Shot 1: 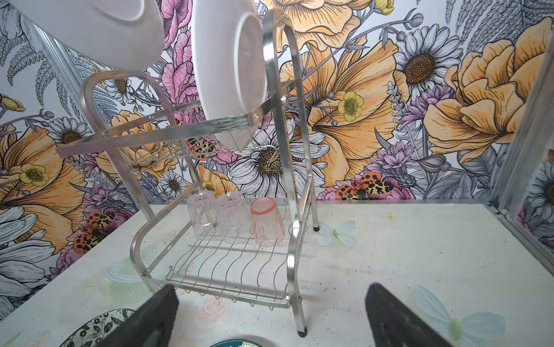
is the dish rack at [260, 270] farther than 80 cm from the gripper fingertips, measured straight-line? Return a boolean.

False

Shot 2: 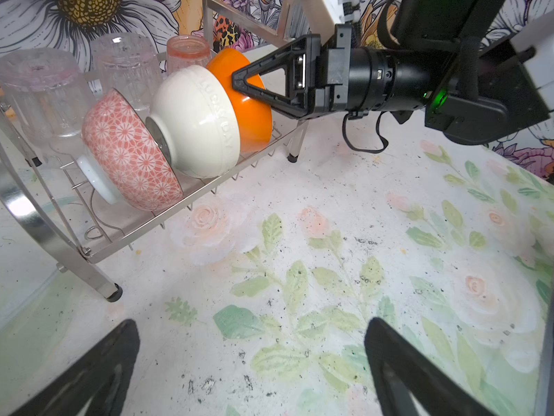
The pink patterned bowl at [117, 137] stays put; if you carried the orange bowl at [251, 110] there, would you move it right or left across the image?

Left

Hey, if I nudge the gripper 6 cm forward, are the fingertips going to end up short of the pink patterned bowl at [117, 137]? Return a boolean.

True

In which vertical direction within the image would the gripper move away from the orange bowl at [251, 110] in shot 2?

Down

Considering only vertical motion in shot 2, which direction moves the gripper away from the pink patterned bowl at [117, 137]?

Down

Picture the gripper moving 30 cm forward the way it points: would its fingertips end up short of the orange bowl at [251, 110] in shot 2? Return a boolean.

False

